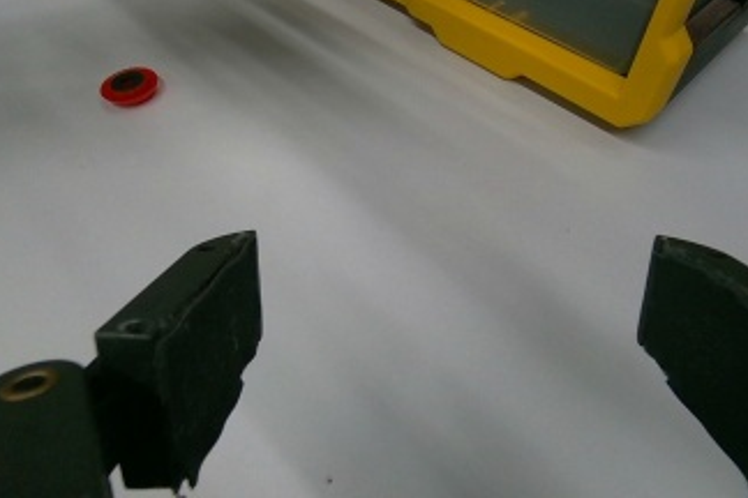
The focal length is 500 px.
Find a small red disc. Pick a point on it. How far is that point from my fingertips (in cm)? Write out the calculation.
Where the fingertips would meet: pixel (440, 250), depth: about 11.2 cm
Small red disc: pixel (130, 86), depth: about 26.8 cm
Ahead = object depth - fingertip depth = 26.8 - 11.2 = 15.6 cm
Right of the fingertips: about -15.4 cm
Down from the fingertips: about -7.9 cm
Straight-line distance = sqrt(ahead^2 + right^2 + down^2) = sqrt(15.6^2 + (-15.4)^2 + (-7.9)^2) = 23.3 cm
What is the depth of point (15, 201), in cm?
22.7
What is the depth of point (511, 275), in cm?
20.0
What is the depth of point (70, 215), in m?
0.221
